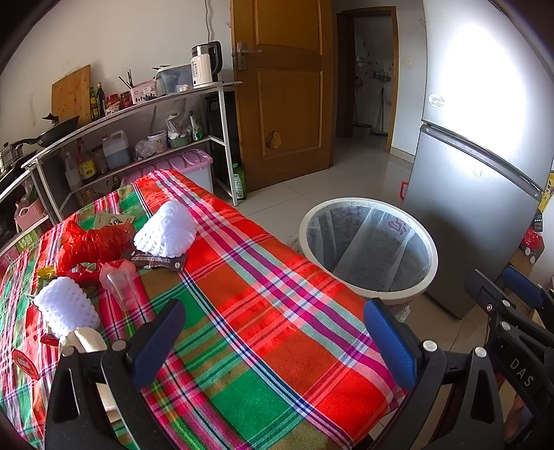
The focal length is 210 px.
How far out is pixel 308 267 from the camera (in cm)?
21.5

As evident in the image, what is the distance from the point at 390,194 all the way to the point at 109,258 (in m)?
1.616

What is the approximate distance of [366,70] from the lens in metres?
2.250

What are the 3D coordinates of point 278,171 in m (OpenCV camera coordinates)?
(0.029, -0.453, 1.404)

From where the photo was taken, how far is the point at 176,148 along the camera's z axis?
3.573 feet

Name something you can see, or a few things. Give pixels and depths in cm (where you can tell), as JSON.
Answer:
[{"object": "wooden door", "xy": [284, 93], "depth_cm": 109.7}, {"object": "plaid-covered table", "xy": [263, 312], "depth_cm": 17.7}, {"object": "white bin", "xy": [369, 248], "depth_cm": 42.8}, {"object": "clear plastic cup", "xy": [119, 282]}, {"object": "metal shelf rack", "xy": [224, 141], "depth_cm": 100.0}, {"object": "dark wrapper", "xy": [158, 261], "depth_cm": 21.7}]

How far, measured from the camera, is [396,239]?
0.383 meters

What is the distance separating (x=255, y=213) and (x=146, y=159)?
73.3 centimetres

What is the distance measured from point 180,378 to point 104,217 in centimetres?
30.0

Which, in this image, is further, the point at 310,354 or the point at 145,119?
the point at 145,119

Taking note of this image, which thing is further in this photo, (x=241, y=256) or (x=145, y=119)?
(x=145, y=119)

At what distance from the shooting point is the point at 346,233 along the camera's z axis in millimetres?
436

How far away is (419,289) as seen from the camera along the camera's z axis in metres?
0.228

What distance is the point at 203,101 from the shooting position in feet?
3.747

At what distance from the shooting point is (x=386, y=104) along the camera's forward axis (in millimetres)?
2690

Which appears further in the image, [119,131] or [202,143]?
[202,143]

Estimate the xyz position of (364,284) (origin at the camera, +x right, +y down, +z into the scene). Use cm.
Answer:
(20.7, 10.6, 45.2)

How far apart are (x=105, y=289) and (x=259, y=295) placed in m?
0.189
